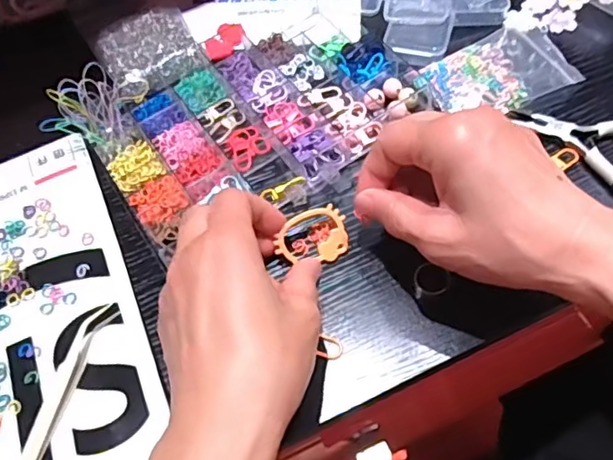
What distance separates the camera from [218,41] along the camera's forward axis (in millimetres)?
440

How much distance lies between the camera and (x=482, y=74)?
38.5cm

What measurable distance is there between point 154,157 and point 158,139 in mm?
16

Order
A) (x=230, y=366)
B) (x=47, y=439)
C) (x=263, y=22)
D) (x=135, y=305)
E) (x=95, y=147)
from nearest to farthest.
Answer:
(x=230, y=366) < (x=47, y=439) < (x=135, y=305) < (x=95, y=147) < (x=263, y=22)

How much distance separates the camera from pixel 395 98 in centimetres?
38.6

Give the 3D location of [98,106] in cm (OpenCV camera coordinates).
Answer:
(-14.0, -8.3, 38.5)

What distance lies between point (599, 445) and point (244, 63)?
45.3 centimetres

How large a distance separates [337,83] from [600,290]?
23.6 cm

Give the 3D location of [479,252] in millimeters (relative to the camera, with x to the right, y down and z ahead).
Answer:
(80, 10, 261)

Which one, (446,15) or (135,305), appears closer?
(135,305)

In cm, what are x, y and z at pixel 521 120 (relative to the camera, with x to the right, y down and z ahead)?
(14.3, -7.3, 37.4)

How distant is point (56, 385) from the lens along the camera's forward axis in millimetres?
318

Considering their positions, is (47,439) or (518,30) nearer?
(47,439)

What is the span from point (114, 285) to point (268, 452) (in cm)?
16.4

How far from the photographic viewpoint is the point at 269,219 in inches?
12.92

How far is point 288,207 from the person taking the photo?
0.358m

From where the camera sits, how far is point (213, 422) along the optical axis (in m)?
0.228

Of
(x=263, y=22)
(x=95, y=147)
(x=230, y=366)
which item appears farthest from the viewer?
(x=263, y=22)

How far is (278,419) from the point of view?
9.25 inches

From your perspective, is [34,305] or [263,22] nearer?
[34,305]

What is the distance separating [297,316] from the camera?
0.264m

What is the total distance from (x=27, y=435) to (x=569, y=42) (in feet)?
1.426

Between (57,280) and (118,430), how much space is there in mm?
107
